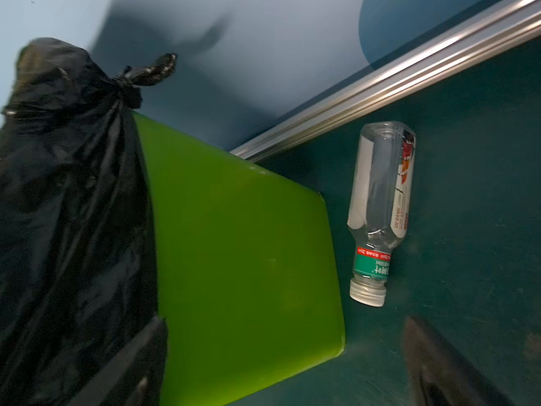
Operator: What's the lateral misalignment of the white-capped bottle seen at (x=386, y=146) relative to the jaws in centimetres? No need to be exact. Answer in JSON. Use signs: + is right.
Robot: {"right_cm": 13}
Operator: left or right to line up w/ the lime-green bin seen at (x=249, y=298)? Answer in JSON.
Robot: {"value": "left"}
Operator: After going 16 cm forward, am I still short of the white-capped bottle? Answer in JSON.
Robot: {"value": true}
Operator: How much farther forward along the tool axis is the lime-green bin than the fingertips in centimetres? No need to be exact. Answer in JSON.
Robot: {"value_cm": 14}
